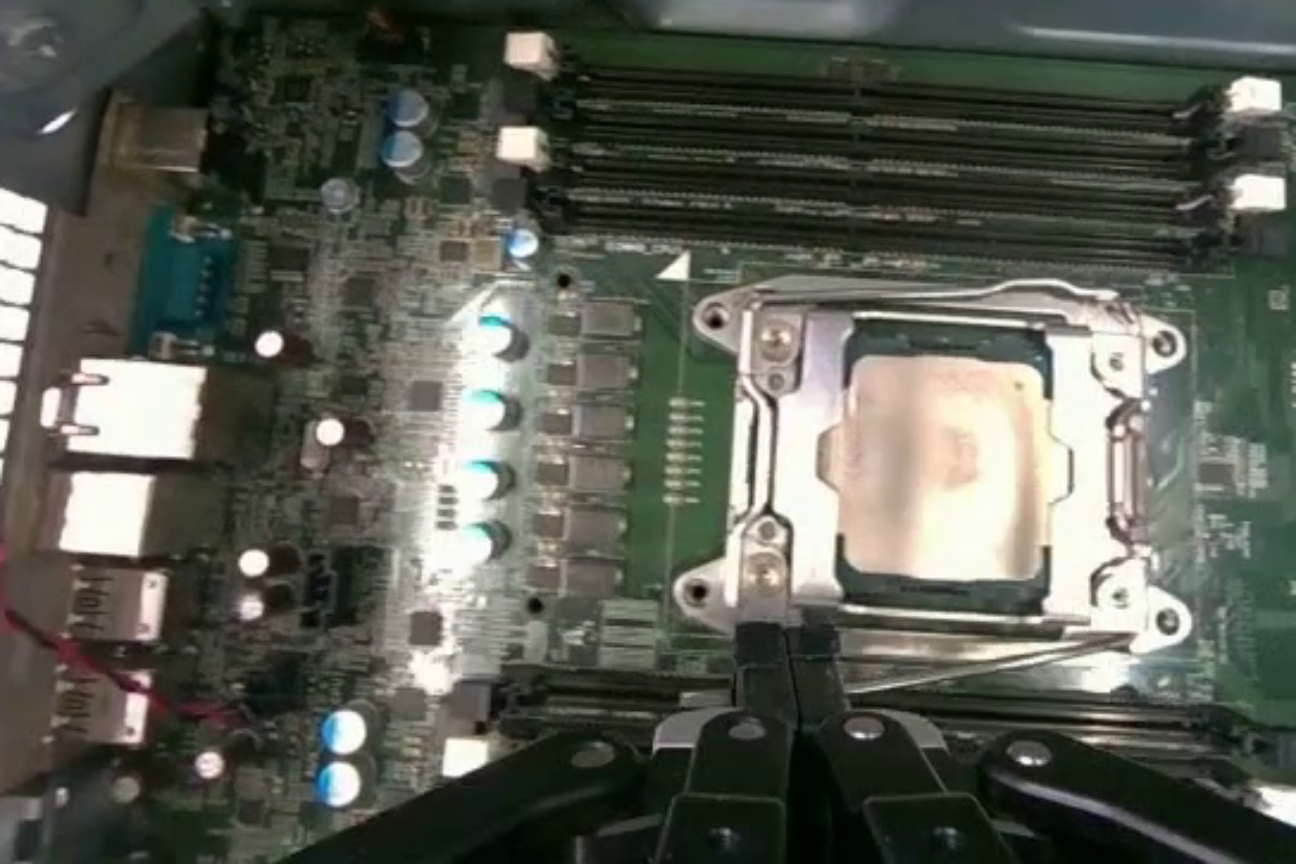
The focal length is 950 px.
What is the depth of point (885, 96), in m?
0.20
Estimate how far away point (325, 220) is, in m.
0.20
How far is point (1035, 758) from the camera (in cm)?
10.7
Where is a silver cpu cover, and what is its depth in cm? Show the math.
Position in the image: (970, 470)
Opposite edges: (732, 464), (1147, 472)
Size in the image = √((1147 - 732)² + (472 - 464)²) = 415 px
Physical size ≈ 8.3 cm
Distance from the camera = focal length × physical size / size in the image = 950 × 8.3 / 415 = 19.0 cm
